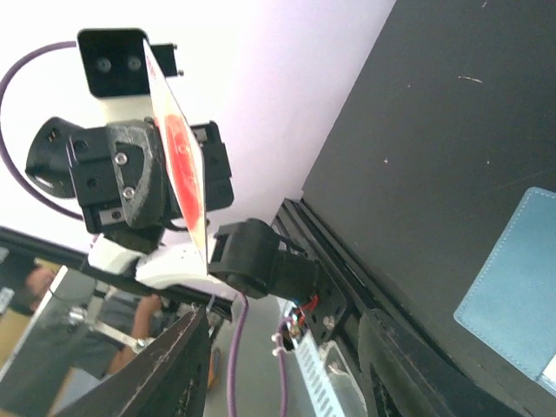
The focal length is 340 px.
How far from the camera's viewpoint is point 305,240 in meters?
0.55

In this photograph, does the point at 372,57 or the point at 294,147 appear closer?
the point at 372,57

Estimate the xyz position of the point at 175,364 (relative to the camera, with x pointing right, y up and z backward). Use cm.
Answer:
(-2.0, -3.0, -6.6)

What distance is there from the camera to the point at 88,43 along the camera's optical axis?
204 mm

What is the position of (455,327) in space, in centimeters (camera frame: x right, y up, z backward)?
(13.9, -9.1, -25.8)

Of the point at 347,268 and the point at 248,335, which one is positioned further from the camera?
the point at 248,335

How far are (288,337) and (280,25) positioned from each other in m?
0.57

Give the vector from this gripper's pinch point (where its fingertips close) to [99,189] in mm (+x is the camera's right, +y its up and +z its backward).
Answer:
(-116, 46, -123)

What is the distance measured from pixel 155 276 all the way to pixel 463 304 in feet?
1.41

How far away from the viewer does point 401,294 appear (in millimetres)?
325

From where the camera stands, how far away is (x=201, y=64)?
0.66 m

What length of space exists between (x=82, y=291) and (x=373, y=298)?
820 millimetres

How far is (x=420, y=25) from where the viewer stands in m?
0.50

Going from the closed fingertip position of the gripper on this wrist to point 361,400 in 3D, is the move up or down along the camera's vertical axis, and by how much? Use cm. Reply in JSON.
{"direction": "down", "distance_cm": 14.2}

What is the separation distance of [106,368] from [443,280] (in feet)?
5.07

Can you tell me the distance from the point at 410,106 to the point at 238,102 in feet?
1.20

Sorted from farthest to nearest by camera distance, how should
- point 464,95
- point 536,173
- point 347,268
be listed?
point 347,268, point 464,95, point 536,173

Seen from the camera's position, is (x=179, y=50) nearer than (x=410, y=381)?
No

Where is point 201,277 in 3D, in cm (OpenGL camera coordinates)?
(-10.1, -9.5, -47.4)

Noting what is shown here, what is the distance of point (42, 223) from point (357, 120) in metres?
0.66

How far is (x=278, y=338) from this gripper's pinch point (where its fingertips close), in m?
0.44

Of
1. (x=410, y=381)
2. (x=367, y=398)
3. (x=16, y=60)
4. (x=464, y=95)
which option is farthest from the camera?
(x=16, y=60)

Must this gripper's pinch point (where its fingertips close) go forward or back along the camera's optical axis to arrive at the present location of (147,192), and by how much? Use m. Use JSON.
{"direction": "forward", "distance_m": 0.080}

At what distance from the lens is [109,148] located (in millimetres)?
212

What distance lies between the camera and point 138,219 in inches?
7.81

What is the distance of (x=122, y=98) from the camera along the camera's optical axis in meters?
0.22

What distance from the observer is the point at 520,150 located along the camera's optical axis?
0.866 ft
